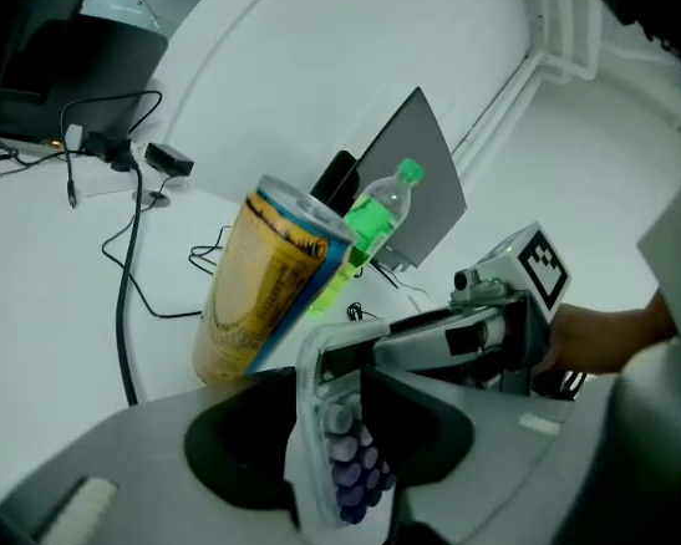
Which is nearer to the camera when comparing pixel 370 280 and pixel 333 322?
pixel 333 322

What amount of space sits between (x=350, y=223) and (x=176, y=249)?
22.1cm

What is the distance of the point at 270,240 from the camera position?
67 millimetres

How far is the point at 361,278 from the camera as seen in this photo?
0.554 meters

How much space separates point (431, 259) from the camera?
1.056 metres

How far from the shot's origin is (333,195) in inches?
16.15

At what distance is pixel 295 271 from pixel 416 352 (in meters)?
0.098

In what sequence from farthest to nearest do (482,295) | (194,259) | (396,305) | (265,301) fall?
1. (396,305)
2. (194,259)
3. (482,295)
4. (265,301)

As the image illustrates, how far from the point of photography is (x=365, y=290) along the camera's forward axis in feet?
1.609

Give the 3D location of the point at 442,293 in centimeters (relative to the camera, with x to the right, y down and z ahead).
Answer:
(58.6, 11.4, 100.2)

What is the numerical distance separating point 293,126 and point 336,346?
54.8 cm

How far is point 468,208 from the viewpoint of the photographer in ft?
3.112

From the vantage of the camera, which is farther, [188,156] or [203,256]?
[188,156]

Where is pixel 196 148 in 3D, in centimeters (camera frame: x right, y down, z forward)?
(-33.7, -29.8, 33.1)

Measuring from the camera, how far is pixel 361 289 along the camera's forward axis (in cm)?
47.7

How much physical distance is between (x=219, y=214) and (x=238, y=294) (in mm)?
337

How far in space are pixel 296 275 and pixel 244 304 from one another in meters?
0.029

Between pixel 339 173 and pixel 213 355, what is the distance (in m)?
0.478

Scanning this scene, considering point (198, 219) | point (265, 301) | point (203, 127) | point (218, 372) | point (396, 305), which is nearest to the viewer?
point (265, 301)

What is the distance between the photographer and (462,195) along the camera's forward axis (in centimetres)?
65.5

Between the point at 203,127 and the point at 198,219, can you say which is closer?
the point at 198,219

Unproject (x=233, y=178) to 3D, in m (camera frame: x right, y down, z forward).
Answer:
(-0.281, -0.253, 0.430)

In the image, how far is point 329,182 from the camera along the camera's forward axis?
460 mm
